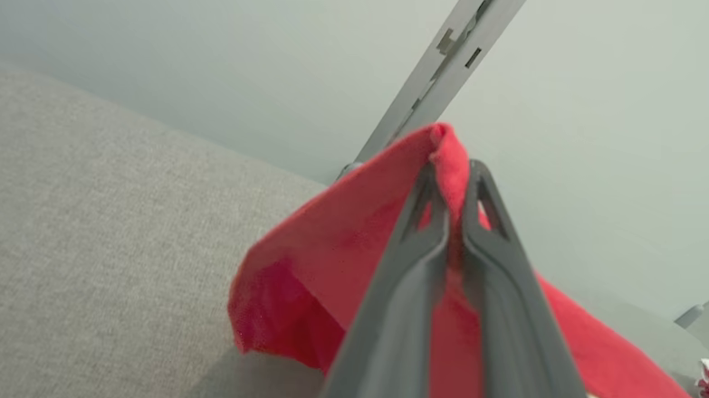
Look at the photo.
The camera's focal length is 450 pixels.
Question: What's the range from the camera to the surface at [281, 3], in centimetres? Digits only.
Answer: 57.2

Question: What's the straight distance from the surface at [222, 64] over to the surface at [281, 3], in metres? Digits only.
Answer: 0.120

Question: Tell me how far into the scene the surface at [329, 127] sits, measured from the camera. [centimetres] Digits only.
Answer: 69.1

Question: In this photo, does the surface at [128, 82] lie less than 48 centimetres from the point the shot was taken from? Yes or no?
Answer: No.

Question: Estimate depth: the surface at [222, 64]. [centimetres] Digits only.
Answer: 62.4

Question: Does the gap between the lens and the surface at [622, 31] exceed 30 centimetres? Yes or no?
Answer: Yes.

